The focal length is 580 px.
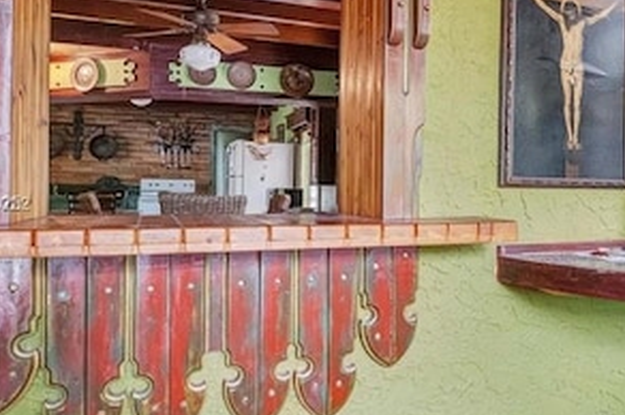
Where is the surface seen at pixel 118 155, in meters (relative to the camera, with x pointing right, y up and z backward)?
(-1.99, 0.57, -6.95)

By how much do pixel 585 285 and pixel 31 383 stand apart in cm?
133

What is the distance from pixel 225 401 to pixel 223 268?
34 cm

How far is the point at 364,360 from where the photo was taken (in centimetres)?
166

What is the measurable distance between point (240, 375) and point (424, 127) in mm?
842

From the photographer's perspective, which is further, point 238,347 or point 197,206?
point 197,206

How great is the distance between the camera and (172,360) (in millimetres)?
1560

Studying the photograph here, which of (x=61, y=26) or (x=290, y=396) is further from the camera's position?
(x=61, y=26)

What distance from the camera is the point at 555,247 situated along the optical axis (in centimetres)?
177

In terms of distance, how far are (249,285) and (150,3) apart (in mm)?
2343

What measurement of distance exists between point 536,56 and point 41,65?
135 centimetres

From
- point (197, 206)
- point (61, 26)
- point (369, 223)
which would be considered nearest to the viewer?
point (369, 223)

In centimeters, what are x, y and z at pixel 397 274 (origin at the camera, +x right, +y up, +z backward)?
(25, -19, -166)

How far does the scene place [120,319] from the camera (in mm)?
1534

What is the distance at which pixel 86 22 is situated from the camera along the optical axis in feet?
14.4

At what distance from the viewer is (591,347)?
1814 millimetres

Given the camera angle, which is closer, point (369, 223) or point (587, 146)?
point (369, 223)

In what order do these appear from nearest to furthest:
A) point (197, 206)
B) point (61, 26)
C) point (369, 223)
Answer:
point (369, 223)
point (197, 206)
point (61, 26)

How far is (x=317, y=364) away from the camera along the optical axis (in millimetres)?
1625

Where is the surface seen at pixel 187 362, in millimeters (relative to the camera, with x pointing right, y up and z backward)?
(-293, -388, -1566)

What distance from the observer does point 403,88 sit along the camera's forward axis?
1.63 m

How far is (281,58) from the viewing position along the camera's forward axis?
478 centimetres

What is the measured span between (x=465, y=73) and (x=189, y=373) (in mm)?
1124
